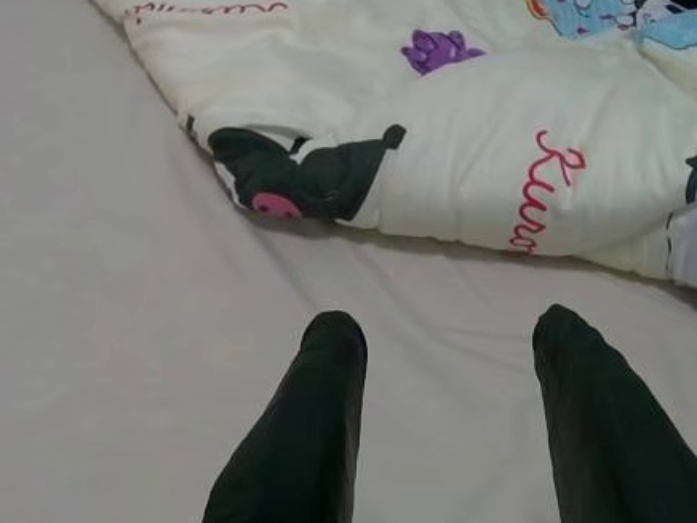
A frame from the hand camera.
<question>How far would I have to move to get from point (451, 90) to point (477, 43) in a straight line in centimeters?</question>
<answer>Looks like 17.5 cm.</answer>
<question>Give me the range from the camera to point (370, 42). In centimeters, please.</question>
<answer>About 60.2 cm.</answer>
<question>Quick one: point (477, 43) or point (451, 90), which is farther out from the camera?</question>
<answer>Probably point (477, 43).</answer>
